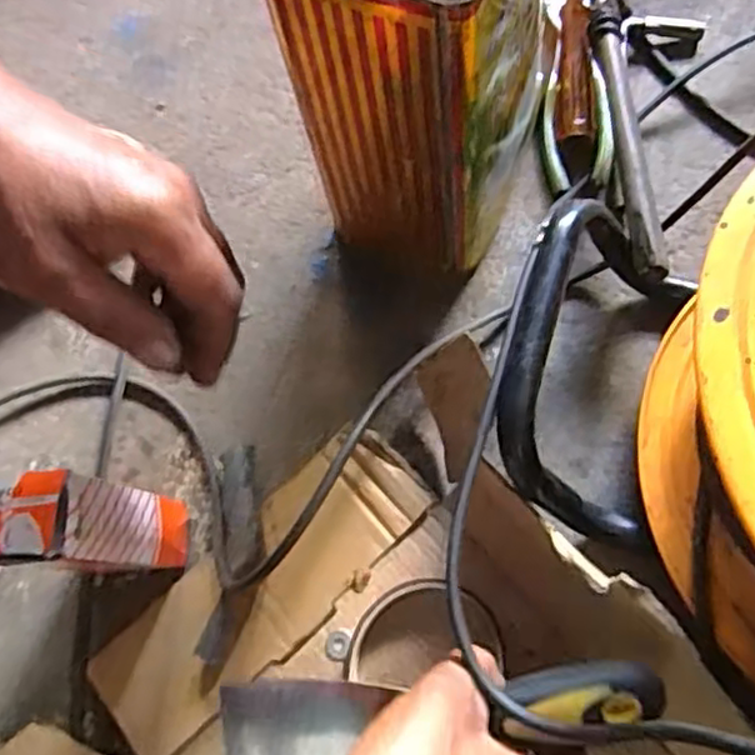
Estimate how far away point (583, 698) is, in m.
0.355
